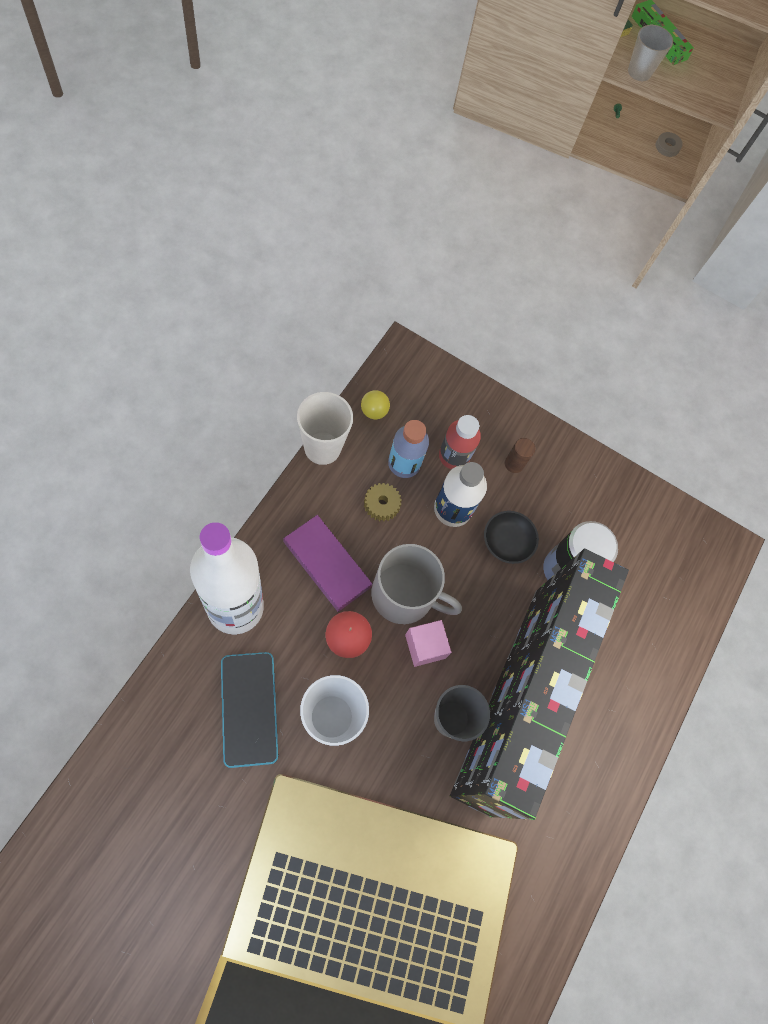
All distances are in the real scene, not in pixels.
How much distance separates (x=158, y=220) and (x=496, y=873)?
1735 millimetres

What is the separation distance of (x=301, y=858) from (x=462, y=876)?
0.654 ft

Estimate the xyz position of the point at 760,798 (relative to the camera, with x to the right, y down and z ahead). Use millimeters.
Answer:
(797, 607, 1683)

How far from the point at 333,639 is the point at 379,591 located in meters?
0.09

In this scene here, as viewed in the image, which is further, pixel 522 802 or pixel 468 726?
pixel 468 726

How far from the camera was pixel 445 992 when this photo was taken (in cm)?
93.3

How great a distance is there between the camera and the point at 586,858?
1.01 meters

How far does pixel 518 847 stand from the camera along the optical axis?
1.01 m

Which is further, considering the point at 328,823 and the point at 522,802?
the point at 328,823

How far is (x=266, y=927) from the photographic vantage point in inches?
36.85

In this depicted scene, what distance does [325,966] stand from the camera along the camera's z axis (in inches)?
36.59

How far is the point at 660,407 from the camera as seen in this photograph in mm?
1992

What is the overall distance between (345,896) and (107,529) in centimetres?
104.6

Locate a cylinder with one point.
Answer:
(519,455)

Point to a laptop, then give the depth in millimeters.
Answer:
[361,916], 951 millimeters

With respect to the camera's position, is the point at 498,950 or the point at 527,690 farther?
the point at 498,950

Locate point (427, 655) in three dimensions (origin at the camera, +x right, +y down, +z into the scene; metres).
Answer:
(0.057, 0.187, 1.034)

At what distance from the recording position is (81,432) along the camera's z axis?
1805mm

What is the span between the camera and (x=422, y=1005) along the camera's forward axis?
926mm
